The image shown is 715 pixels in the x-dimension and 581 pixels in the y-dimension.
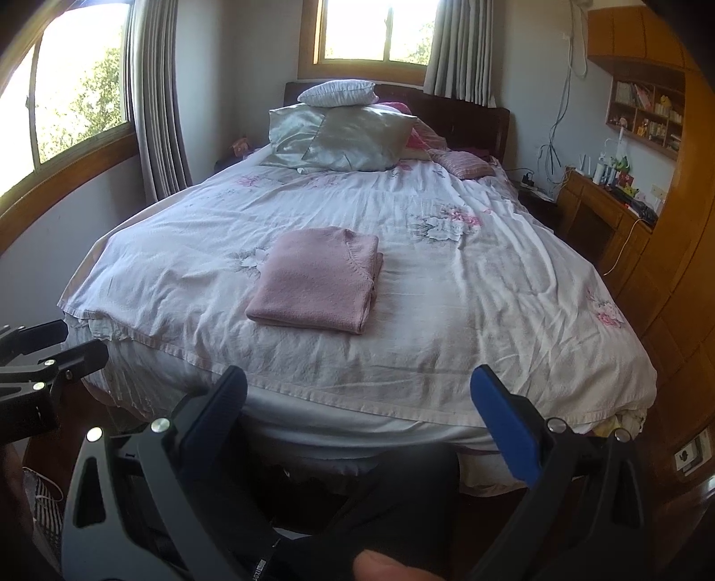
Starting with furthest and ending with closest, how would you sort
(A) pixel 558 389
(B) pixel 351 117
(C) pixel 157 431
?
(B) pixel 351 117
(A) pixel 558 389
(C) pixel 157 431

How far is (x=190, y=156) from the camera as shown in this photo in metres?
1.515

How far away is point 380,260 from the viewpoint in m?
0.614

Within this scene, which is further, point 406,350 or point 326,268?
point 326,268

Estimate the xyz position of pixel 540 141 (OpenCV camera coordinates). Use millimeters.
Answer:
(1545, -1299, 1702)

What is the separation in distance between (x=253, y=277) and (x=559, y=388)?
2.197 feet

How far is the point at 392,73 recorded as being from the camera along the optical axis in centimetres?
163.1

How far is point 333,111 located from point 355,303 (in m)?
1.154

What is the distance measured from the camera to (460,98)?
5.144ft

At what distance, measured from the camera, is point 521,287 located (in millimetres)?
595

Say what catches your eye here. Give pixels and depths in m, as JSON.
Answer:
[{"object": "white flowered bedspread", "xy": [492, 291], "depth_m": 0.572}, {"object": "pink garment", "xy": [317, 279], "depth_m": 0.503}]

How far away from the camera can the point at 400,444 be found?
1.357 ft

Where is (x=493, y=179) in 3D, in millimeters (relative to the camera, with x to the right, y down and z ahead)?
(768, -647, 1343)

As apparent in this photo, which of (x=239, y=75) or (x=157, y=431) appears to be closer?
(x=157, y=431)

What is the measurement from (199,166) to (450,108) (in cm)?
193.7

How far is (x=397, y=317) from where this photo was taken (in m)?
0.500

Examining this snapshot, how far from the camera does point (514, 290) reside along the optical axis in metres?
0.584

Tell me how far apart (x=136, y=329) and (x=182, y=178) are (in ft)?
4.414
